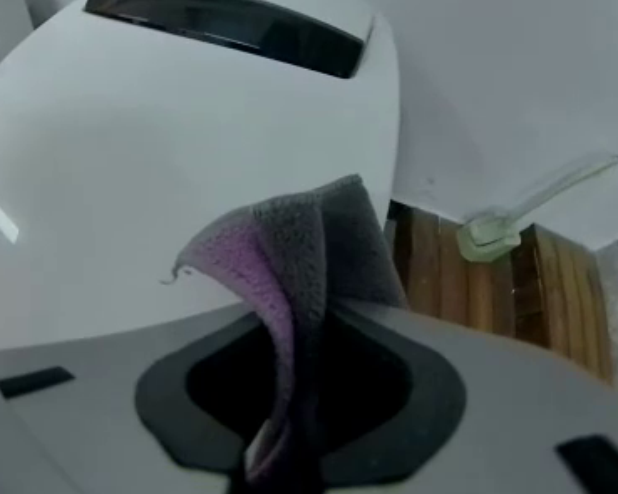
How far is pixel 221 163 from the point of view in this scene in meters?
0.138

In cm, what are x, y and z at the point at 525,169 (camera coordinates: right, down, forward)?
(44.3, -12.8, 41.0)

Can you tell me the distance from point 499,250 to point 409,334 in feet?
2.086

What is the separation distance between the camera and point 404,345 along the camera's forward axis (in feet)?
0.241

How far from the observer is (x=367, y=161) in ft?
0.478

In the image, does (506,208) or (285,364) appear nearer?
(285,364)

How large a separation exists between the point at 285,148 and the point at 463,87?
1.178ft

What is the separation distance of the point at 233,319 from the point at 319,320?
3.2 centimetres

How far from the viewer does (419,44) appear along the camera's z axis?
26.8 cm

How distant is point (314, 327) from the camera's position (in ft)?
0.326

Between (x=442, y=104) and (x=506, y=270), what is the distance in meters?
0.512

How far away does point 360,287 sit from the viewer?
116 millimetres

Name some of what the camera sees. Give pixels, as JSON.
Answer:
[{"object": "lid", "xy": [133, 153]}, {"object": "pale green brush handle", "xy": [558, 188]}]

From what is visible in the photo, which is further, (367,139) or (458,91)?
(458,91)

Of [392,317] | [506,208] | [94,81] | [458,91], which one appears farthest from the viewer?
[506,208]

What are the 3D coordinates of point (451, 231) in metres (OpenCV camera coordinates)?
(0.370, -0.025, 0.620)

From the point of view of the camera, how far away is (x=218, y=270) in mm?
95

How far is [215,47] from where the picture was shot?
0.466 feet
